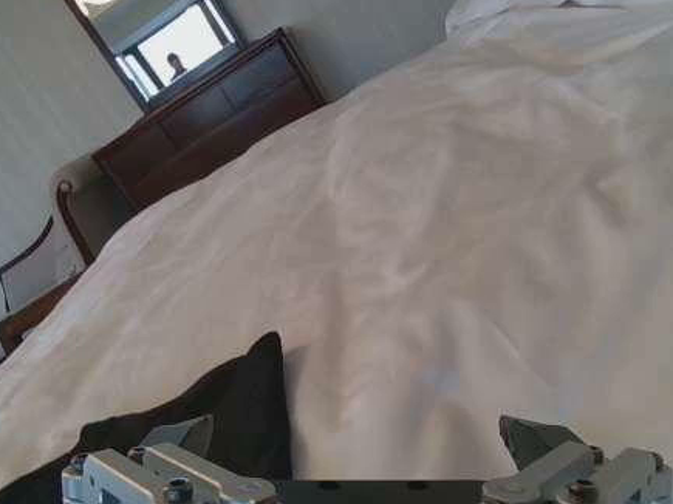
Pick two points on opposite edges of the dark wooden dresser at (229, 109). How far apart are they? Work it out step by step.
True size: about 113.3 cm
Edge pixels: (114, 181), (302, 65)
Size in the image = sqrt((302 - 114)^2 + (181 - 65)^2) = 221 px
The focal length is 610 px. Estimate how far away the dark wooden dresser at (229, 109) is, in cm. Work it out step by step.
Depth = focal length * true size / size in the image = 610 * 113.3 / 221 = 312.7 cm
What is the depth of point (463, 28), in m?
1.300
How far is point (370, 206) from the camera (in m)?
0.586
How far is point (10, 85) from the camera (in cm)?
339.2
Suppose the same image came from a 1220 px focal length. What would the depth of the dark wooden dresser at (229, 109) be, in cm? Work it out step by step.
Depth = focal length * true size / size in the image = 1220 * 113.3 / 221 = 625.5 cm
